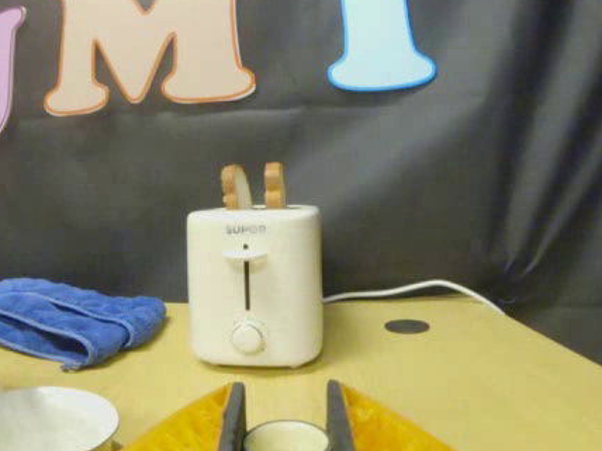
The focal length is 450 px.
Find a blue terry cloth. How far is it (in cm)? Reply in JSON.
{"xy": [61, 323], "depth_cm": 42.1}
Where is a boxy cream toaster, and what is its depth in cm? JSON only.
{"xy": [249, 242], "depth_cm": 40.0}
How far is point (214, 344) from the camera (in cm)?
40.6
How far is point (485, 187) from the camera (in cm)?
62.9
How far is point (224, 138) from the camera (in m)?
0.692
